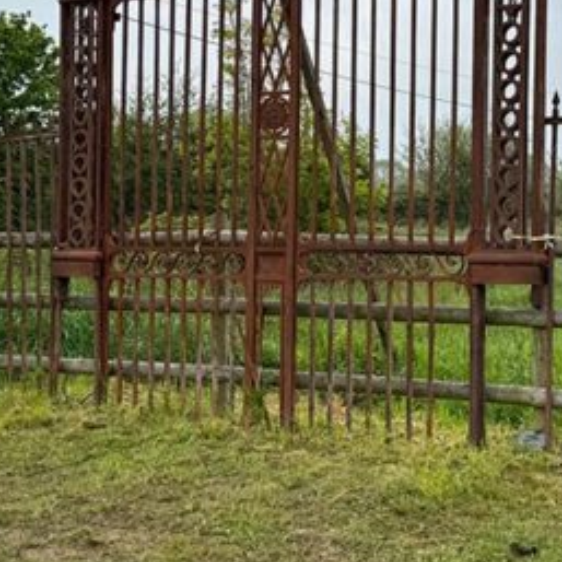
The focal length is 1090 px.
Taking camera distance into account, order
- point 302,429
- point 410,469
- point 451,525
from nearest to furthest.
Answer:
point 451,525 → point 410,469 → point 302,429

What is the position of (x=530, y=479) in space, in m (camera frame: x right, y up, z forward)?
(1.13, -0.90, 4.89)

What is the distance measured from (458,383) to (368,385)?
1.55 feet

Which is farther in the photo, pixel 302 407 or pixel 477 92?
pixel 302 407

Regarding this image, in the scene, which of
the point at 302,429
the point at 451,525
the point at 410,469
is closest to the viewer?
the point at 451,525

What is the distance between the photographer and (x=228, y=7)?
656 cm

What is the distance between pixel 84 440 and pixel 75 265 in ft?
3.96

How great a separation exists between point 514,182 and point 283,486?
1819 mm

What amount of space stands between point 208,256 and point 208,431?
1.00 metres

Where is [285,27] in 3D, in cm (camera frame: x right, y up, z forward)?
(2, 139, 589)

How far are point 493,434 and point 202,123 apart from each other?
2.31 metres

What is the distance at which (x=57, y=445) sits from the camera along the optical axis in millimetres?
5978

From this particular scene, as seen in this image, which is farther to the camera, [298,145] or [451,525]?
[298,145]

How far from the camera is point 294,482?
16.5 ft

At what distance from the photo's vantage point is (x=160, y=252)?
6438 mm

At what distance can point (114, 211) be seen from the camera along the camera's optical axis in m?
6.96

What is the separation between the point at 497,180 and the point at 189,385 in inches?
106

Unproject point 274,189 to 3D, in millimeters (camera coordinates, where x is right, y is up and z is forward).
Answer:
(-33, 510, 6019)

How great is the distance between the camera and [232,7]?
21.5 feet

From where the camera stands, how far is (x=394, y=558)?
3.93 m

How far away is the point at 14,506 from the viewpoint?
4.86m

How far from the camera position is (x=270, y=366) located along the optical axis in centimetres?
706

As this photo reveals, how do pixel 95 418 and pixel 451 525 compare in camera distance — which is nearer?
pixel 451 525
